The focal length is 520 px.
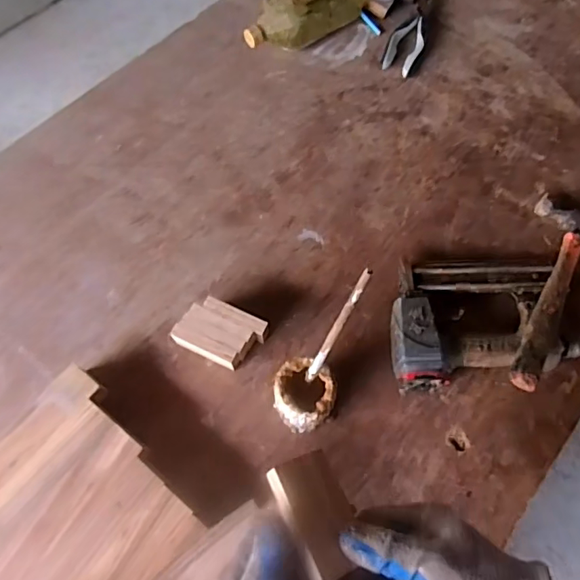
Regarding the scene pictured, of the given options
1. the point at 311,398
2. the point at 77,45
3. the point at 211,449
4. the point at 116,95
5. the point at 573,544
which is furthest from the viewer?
the point at 77,45

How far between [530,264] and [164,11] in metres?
1.553

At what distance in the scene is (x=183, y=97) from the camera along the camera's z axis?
0.783 m

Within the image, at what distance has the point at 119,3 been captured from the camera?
167.9 centimetres

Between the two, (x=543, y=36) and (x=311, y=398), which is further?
(x=543, y=36)

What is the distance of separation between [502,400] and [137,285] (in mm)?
477

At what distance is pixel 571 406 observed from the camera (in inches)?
24.44

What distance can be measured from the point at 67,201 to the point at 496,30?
0.742 metres

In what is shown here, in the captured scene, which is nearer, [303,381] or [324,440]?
[303,381]

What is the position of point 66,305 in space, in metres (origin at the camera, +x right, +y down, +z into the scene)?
(-0.280, 0.018, 0.667)

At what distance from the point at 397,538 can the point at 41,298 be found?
1.698ft

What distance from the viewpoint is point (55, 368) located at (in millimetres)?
641

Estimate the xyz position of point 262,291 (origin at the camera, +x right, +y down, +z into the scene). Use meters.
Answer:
(-0.036, 0.000, 0.689)

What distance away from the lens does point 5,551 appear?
0.549 meters

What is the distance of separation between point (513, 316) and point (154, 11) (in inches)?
63.05

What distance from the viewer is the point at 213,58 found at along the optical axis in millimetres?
799

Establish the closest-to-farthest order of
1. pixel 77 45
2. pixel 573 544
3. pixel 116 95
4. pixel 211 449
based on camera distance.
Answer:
pixel 211 449 → pixel 116 95 → pixel 573 544 → pixel 77 45

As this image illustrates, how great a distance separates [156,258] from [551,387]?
1.720 ft

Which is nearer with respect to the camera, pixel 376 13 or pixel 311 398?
pixel 311 398

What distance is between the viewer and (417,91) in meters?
0.783

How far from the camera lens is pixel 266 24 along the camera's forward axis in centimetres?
75.2

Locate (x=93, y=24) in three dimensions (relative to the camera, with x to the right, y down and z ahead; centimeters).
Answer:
(-64.0, -86.8, 163.9)

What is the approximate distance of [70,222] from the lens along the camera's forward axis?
70.8 centimetres
